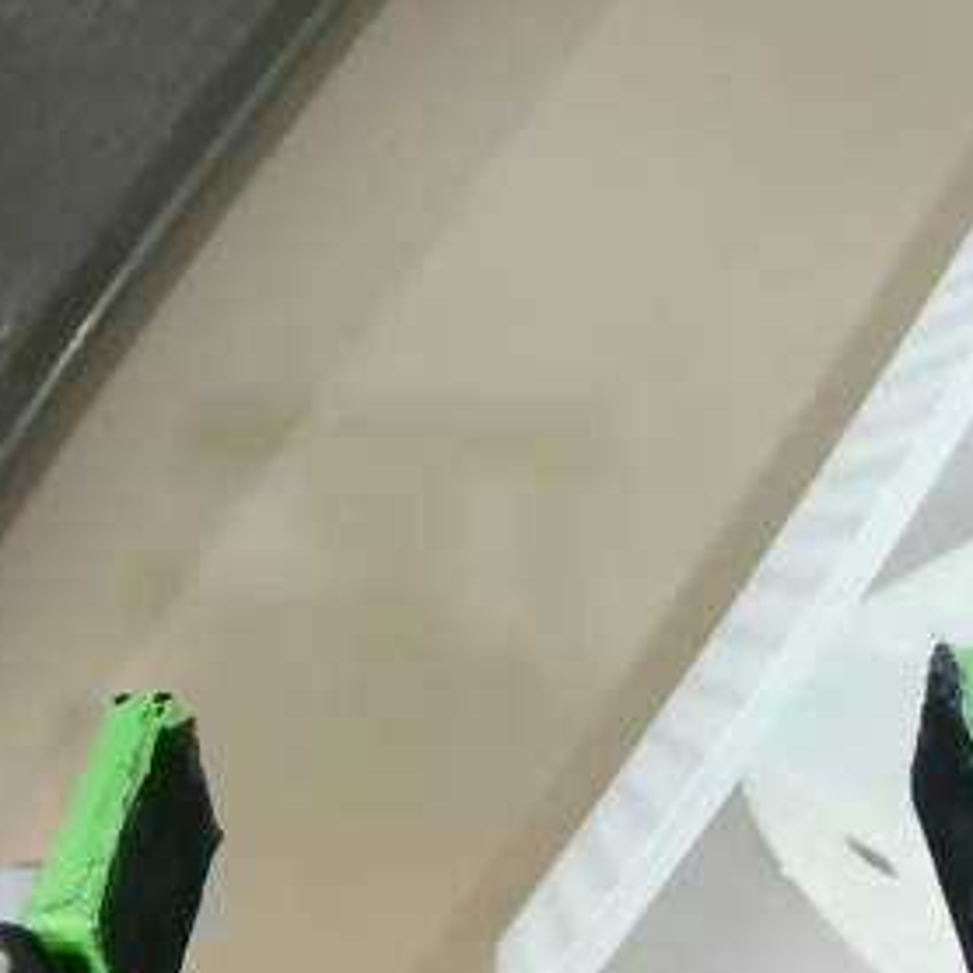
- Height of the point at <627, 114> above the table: 0.0 cm
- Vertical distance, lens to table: 25.1 cm
